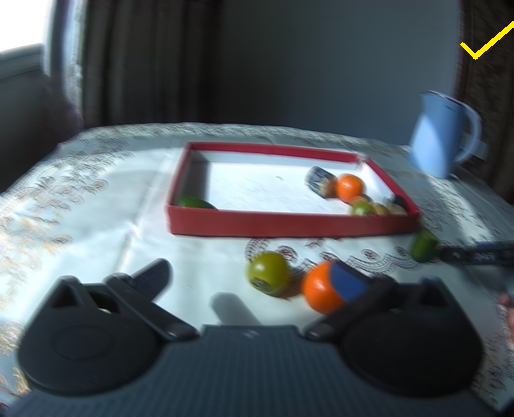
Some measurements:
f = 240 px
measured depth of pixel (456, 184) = 499 mm
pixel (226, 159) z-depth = 381 mm
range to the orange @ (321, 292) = 156 mm
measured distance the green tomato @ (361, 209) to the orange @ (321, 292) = 139 mm
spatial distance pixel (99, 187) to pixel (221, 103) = 1095 mm
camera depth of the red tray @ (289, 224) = 235 mm
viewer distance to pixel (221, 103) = 1243 mm
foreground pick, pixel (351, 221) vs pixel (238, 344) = pixel (238, 344)
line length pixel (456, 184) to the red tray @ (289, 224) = 619 mm
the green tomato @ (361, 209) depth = 256 mm
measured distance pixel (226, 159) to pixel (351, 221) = 222 mm
